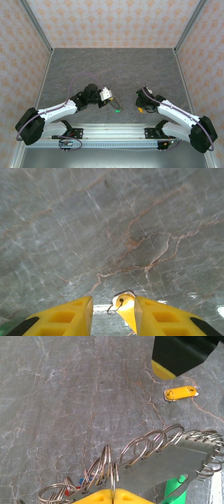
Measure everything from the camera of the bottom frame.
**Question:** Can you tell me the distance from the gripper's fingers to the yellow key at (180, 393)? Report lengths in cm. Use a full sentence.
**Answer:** Measured at the fingertips, my distance to the yellow key at (180, 393) is 23.1 centimeters.

